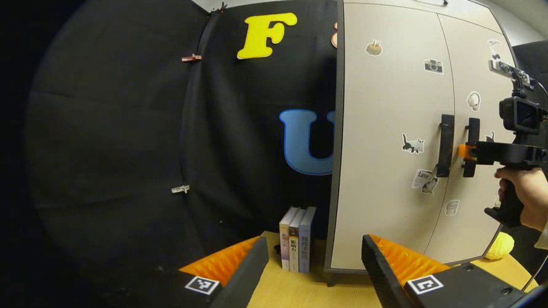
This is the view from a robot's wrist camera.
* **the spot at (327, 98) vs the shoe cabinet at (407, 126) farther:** spot at (327, 98)
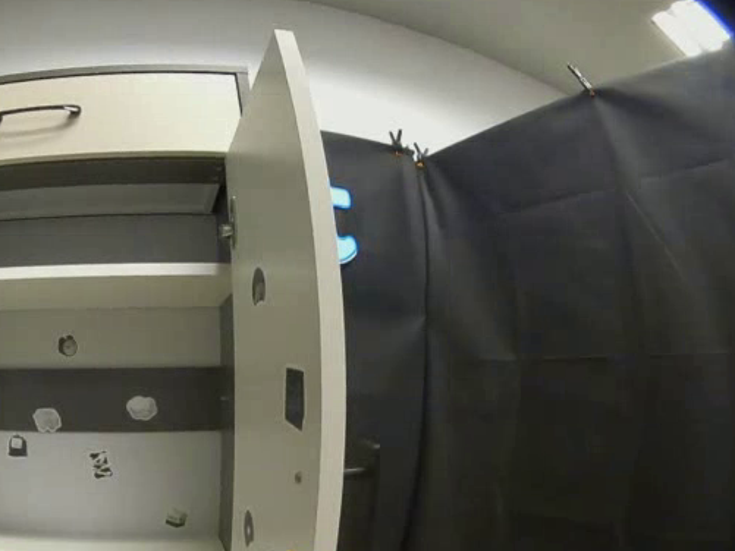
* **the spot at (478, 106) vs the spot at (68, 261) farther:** spot at (478, 106)
